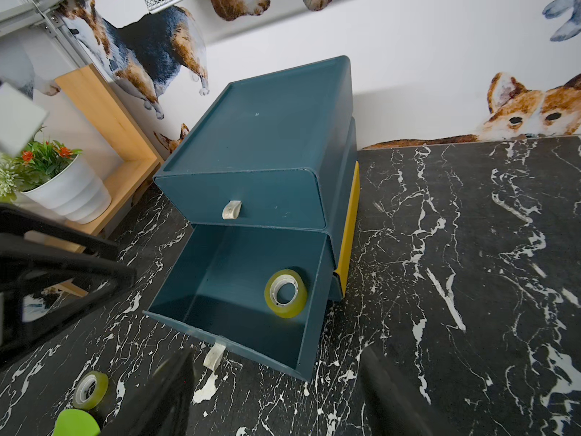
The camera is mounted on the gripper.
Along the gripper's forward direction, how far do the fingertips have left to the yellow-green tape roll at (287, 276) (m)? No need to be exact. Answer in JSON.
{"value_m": 0.17}
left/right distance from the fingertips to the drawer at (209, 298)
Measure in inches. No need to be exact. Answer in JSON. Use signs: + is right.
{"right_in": -4}
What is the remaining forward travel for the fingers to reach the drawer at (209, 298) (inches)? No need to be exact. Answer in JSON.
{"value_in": 7}
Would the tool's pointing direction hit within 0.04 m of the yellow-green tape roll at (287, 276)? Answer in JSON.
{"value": false}
